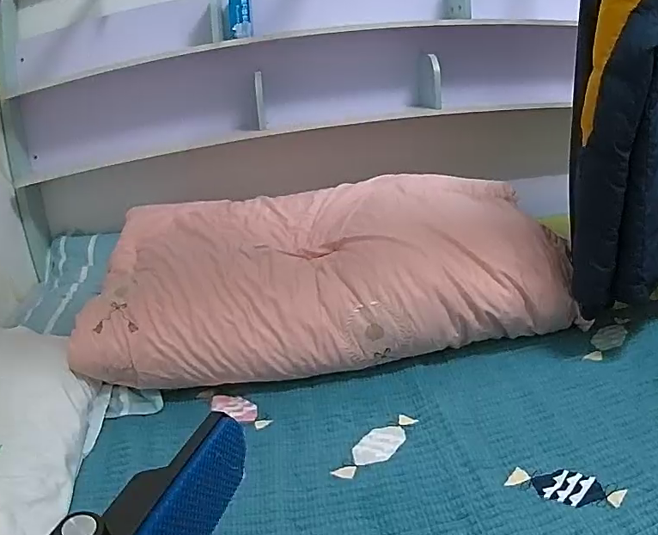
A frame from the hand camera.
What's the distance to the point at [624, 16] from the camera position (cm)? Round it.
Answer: Maybe 64 centimetres.
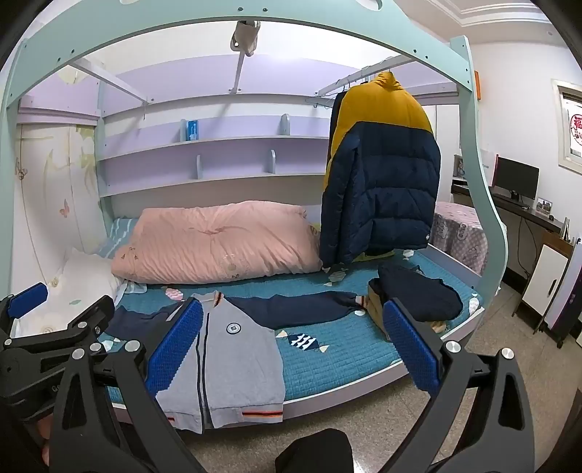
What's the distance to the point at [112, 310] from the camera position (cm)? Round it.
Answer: Maybe 12 centimetres.
